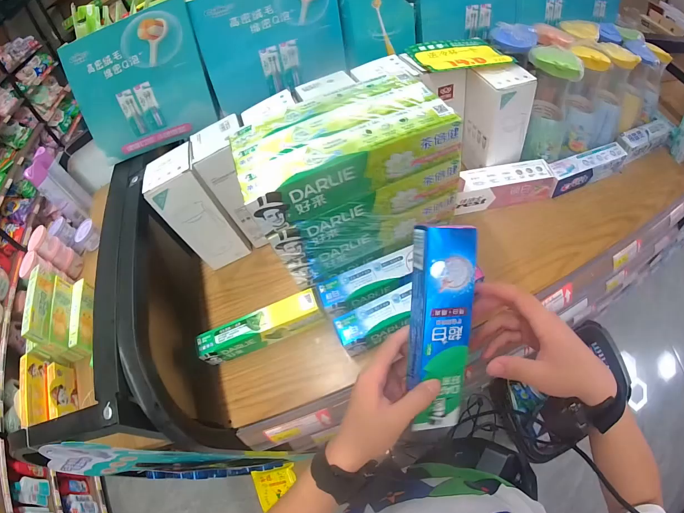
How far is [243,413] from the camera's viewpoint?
16.65 inches

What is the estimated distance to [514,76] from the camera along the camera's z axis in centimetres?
37.3

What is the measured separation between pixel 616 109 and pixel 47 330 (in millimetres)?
1168

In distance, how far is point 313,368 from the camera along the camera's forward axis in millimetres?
438

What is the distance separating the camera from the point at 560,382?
264mm

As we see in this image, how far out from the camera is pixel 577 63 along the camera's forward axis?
12.98 inches

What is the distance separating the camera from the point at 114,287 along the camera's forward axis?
1.150ft

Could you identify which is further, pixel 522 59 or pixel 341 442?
pixel 522 59

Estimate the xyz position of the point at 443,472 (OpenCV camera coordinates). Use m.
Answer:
(0.158, 0.335, 0.438)

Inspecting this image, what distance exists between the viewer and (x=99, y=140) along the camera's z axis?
17.41 inches

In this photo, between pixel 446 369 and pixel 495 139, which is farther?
pixel 495 139

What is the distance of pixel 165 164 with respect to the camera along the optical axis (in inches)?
16.02

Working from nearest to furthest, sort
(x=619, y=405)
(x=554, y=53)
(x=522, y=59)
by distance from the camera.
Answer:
(x=619, y=405), (x=554, y=53), (x=522, y=59)

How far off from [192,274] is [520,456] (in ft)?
2.323

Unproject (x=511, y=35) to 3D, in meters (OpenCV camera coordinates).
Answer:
(0.255, -0.345, 0.397)

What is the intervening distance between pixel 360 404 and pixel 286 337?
19.5 centimetres

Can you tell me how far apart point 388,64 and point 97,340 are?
1.685 feet

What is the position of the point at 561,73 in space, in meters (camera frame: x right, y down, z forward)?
(0.297, -0.256, 0.348)

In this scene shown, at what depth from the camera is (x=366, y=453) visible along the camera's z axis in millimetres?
292

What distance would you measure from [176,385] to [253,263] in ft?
0.797

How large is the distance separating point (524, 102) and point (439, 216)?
0.211m

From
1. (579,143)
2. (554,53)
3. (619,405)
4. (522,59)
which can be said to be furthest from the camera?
(579,143)

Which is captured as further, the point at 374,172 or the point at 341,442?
the point at 374,172
